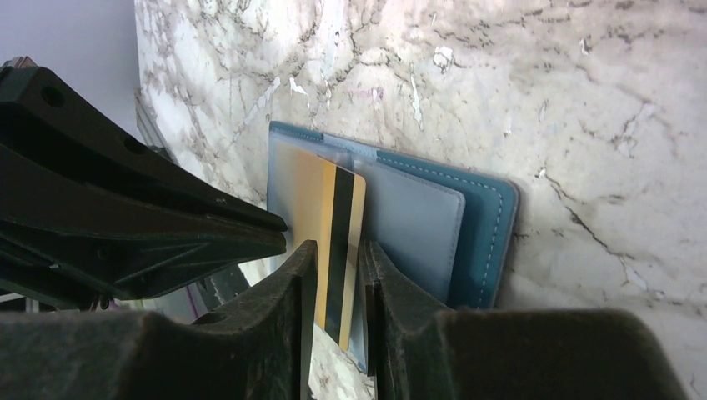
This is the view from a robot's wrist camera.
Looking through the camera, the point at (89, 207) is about 134 millimetres away.
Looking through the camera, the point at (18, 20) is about 486 millimetres away.
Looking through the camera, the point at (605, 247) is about 88 millimetres away.
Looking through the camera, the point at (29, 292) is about 148 millimetres away.
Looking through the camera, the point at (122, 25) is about 551 millimetres away.
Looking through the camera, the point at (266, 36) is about 210 millimetres away.
